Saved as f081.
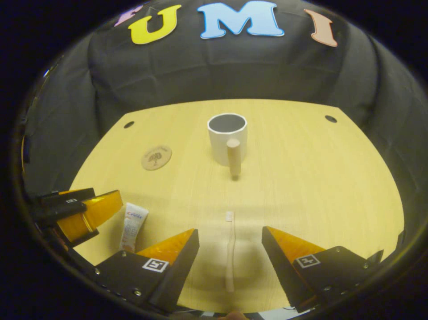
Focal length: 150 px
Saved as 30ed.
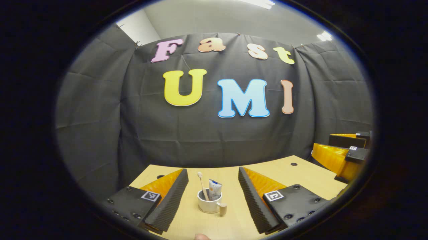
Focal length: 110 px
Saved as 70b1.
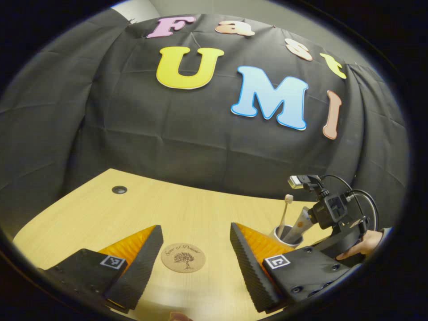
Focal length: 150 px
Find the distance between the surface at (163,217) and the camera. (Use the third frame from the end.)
9.8 in
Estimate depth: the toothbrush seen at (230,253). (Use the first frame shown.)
7.3 in
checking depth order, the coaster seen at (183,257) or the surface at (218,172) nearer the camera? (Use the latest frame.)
the coaster seen at (183,257)
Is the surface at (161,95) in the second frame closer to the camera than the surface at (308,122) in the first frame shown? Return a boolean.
false
